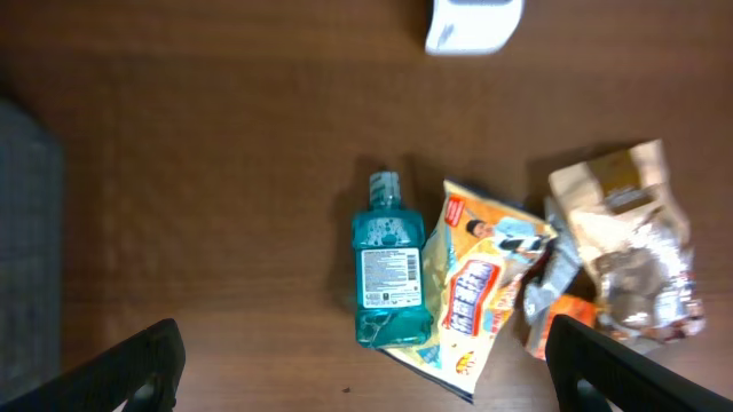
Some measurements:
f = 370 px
### How far does the camera sit from the mouthwash bottle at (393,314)? I need it in cm.
36.5

### distance left right from fingers to the mouthwash bottle? I need it in cm. Use signs: + is right.
2.6

### hey which is nearer the gripper tips, the grey basket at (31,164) or the white barcode label at (391,264)?
white barcode label

